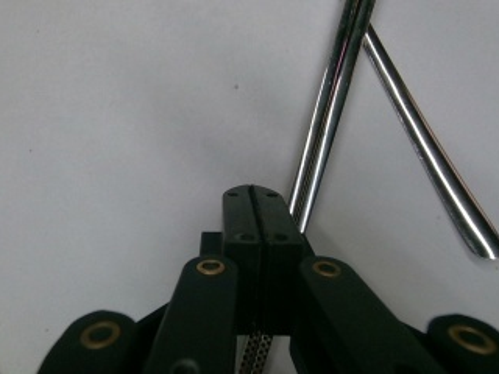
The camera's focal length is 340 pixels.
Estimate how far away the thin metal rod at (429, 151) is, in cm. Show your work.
True span ≈ 8.4 cm
Opposite edges: (365, 47), (495, 259)
Span in the image = √((495 - 365)² + (259 - 47)²) = 249 px
Distance = focal length · true span / span in the image = 340 · 8.4 / 249 = 11.5 cm
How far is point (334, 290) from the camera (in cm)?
6.1
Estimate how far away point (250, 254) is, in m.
0.071
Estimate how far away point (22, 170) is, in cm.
11.7
